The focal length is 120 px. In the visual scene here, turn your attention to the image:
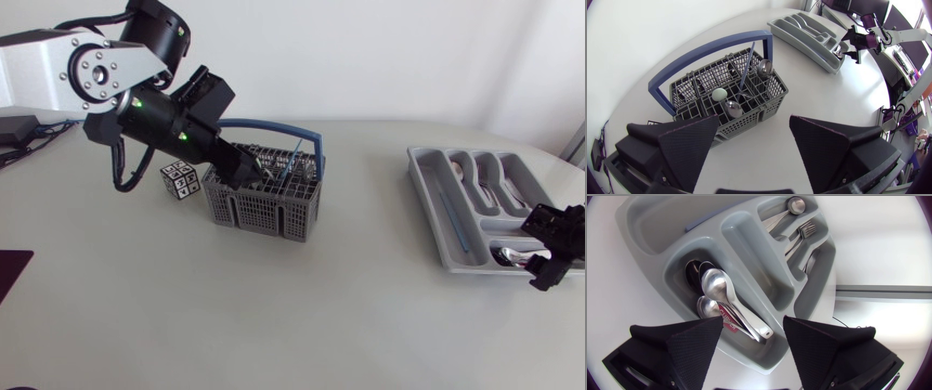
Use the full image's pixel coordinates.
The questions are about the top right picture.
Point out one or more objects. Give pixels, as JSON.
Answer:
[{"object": "grey mesh basket", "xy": [748, 110]}]

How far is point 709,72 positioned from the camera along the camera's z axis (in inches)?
9.99

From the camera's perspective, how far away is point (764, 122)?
1.019ft

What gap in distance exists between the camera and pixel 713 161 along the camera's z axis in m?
0.252

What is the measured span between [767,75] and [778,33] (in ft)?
1.102

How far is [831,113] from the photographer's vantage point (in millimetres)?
318

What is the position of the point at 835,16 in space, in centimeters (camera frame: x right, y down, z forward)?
(73.3, -64.4, 77.8)

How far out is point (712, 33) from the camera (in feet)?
1.760

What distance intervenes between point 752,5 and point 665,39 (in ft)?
1.871

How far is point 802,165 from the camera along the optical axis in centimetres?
24.6

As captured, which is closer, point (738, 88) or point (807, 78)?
point (738, 88)

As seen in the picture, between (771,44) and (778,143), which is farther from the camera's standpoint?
(778,143)

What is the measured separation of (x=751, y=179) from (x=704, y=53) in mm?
282

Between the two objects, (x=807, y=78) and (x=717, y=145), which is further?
(x=807, y=78)

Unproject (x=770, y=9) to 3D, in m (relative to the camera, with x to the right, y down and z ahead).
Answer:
(0.109, -0.524, 0.697)

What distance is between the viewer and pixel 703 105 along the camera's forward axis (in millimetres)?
207

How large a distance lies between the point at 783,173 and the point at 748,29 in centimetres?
58.5

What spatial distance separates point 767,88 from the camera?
22.8cm
